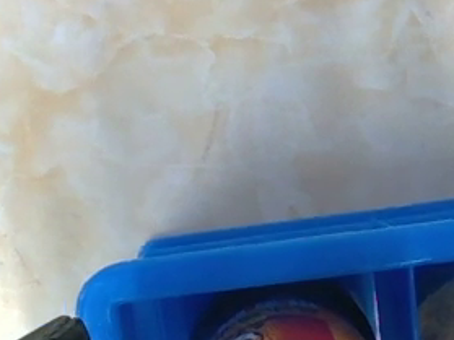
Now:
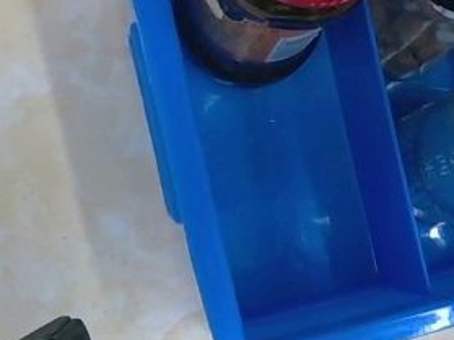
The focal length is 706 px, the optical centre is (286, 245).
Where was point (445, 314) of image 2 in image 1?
out of view
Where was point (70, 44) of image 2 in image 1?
out of view
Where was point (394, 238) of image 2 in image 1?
out of view
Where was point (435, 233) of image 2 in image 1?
out of view
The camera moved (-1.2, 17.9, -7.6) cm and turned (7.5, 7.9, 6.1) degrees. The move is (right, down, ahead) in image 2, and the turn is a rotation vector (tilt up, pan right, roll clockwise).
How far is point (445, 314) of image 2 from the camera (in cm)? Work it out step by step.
In image 1: out of view, so can't triangulate
Estimated depth ≈ 26.5 cm
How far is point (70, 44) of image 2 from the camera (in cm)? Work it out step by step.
In image 1: out of view, so can't triangulate
Estimated depth ≈ 31.9 cm
